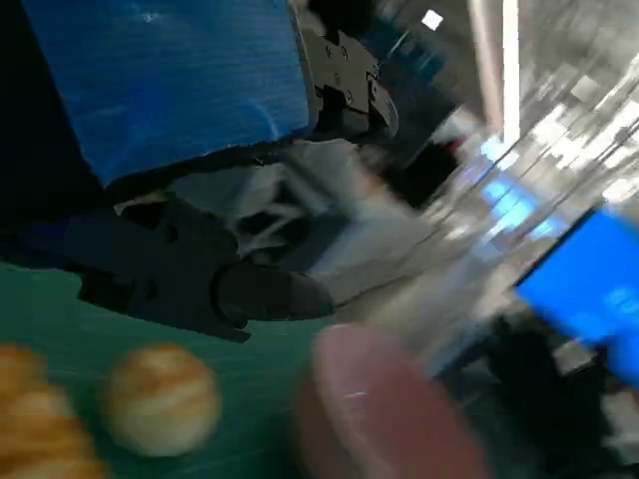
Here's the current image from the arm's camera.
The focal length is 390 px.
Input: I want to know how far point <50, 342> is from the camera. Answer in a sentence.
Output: The camera is 28.3 cm from point <50, 342>.
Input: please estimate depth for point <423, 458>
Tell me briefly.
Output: Depth: 36.2 cm.
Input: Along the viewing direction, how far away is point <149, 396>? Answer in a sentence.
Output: Point <149, 396> sits about 25.9 cm away.
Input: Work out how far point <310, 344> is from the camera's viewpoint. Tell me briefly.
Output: Depth: 56.1 cm.
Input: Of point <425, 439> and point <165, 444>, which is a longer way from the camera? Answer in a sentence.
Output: My answer is point <425, 439>.
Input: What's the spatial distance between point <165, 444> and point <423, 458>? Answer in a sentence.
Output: I'd say 23.4 cm.
